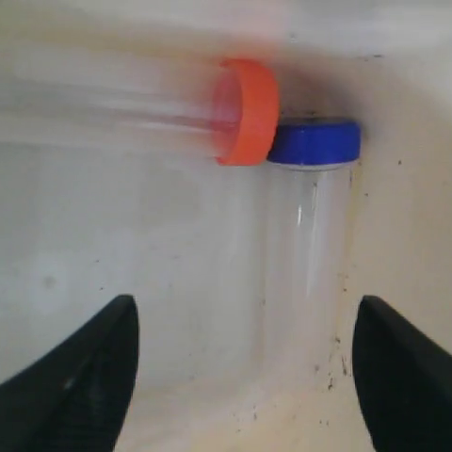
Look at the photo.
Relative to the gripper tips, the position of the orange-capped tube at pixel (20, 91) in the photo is higher.
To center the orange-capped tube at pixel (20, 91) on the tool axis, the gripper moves 68 mm to the left and 55 mm up.
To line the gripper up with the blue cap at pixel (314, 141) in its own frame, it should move 23 mm to the right and 37 mm up.
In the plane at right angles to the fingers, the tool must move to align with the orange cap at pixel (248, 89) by 0 mm to the left and 55 mm up.
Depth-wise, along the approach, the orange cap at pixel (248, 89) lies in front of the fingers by 53 mm.
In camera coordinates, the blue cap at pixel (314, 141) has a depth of 161 mm.
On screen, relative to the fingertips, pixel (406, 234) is higher.
